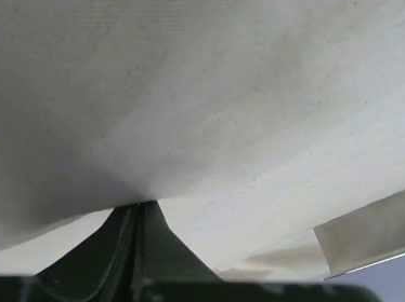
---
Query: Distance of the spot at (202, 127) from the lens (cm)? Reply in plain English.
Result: In camera coordinates, the spot at (202, 127) has a depth of 10.1 centimetres.
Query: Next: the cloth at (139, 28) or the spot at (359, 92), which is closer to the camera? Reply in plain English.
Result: In the comparison between the cloth at (139, 28) and the spot at (359, 92), the closer to the camera is the cloth at (139, 28).
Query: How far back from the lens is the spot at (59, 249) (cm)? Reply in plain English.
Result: The range from the camera to the spot at (59, 249) is 15.6 centimetres.
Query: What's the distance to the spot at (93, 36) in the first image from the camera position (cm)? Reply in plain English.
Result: From the lens, the spot at (93, 36) in the first image is about 6.4 centimetres away.
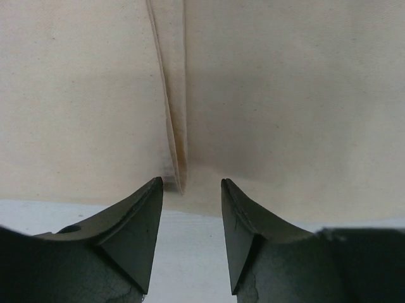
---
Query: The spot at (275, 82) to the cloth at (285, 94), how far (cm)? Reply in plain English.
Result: Straight-line distance, the spot at (275, 82) to the cloth at (285, 94): 0.8 centimetres.
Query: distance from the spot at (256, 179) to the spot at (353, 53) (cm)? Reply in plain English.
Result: The straight-line distance between the spot at (256, 179) and the spot at (353, 53) is 8.2 centimetres.
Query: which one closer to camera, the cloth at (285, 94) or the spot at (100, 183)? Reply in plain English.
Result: Of the two, the cloth at (285, 94) and the spot at (100, 183), the one nearest the camera is the cloth at (285, 94).
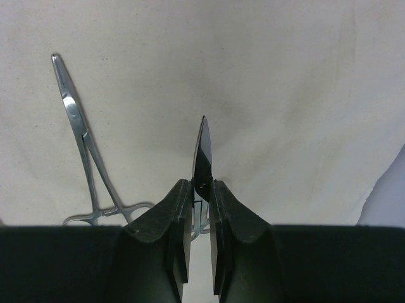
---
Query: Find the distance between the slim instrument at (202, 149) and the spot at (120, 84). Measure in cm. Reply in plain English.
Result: The slim instrument at (202, 149) and the spot at (120, 84) are 5.6 centimetres apart.
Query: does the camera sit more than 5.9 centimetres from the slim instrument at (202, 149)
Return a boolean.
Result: true
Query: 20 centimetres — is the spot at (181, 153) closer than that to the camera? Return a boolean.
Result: true
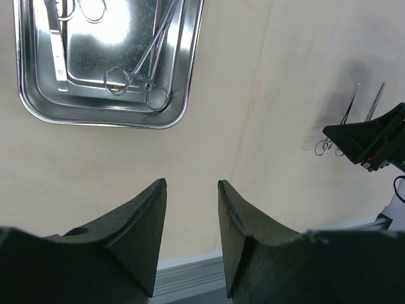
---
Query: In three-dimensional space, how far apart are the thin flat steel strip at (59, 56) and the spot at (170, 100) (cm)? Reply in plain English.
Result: The estimated distance from the spot at (170, 100) to the thin flat steel strip at (59, 56) is 12.6 centimetres.
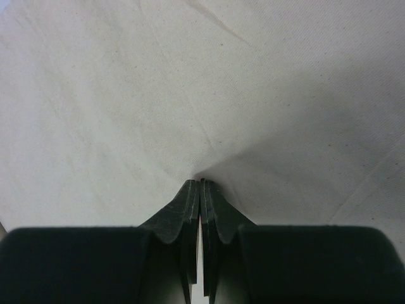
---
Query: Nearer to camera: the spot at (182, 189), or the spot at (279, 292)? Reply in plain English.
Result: Between the spot at (279, 292) and the spot at (182, 189), the nearer to the camera turns out to be the spot at (279, 292).
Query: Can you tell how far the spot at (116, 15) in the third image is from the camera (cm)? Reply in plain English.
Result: The distance between the camera and the spot at (116, 15) in the third image comes out to 11.4 centimetres.
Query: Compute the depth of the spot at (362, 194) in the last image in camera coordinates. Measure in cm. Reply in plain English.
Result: The spot at (362, 194) in the last image appears at a camera distance of 11.5 centimetres.
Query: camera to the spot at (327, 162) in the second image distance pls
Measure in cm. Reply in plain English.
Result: The camera is separated from the spot at (327, 162) in the second image by 14.0 centimetres.
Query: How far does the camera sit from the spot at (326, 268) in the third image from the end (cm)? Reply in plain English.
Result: The image puts the spot at (326, 268) in the third image from the end at a depth of 2.9 centimetres.
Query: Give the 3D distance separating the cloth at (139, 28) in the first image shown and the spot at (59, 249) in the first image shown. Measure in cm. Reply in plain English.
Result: Measured in 3D, the distance from the cloth at (139, 28) in the first image shown to the spot at (59, 249) in the first image shown is 11.6 centimetres.
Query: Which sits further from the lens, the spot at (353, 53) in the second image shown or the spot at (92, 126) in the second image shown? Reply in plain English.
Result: Of the spot at (92, 126) in the second image shown and the spot at (353, 53) in the second image shown, the one sitting further away is the spot at (92, 126) in the second image shown.
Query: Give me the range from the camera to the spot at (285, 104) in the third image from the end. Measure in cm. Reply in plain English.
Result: The distance between the lens and the spot at (285, 104) in the third image from the end is 17.1 centimetres.
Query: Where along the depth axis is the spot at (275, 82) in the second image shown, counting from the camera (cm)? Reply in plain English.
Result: The spot at (275, 82) in the second image shown sits 12.7 centimetres from the camera.
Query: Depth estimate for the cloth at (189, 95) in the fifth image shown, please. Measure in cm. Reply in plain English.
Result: In camera coordinates, the cloth at (189, 95) in the fifth image shown has a depth of 13.1 centimetres.
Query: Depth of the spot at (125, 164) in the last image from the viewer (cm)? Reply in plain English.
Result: In camera coordinates, the spot at (125, 164) in the last image has a depth of 16.8 centimetres.
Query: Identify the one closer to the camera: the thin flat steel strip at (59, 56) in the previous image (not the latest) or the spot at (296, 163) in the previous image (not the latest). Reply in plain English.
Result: In the comparison between the thin flat steel strip at (59, 56) in the previous image (not the latest) and the spot at (296, 163) in the previous image (not the latest), the closer to the camera is the thin flat steel strip at (59, 56) in the previous image (not the latest).
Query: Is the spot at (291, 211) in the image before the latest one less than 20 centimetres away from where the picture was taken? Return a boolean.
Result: false
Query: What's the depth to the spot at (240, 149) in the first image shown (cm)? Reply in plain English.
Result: The distance between the camera and the spot at (240, 149) in the first image shown comes out to 12.0 centimetres.
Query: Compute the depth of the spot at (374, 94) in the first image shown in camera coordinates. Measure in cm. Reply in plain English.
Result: The spot at (374, 94) in the first image shown appears at a camera distance of 11.6 centimetres.
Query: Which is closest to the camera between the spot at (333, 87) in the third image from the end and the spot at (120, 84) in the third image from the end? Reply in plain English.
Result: Of the spot at (333, 87) in the third image from the end and the spot at (120, 84) in the third image from the end, the lower depth value goes to the spot at (120, 84) in the third image from the end.
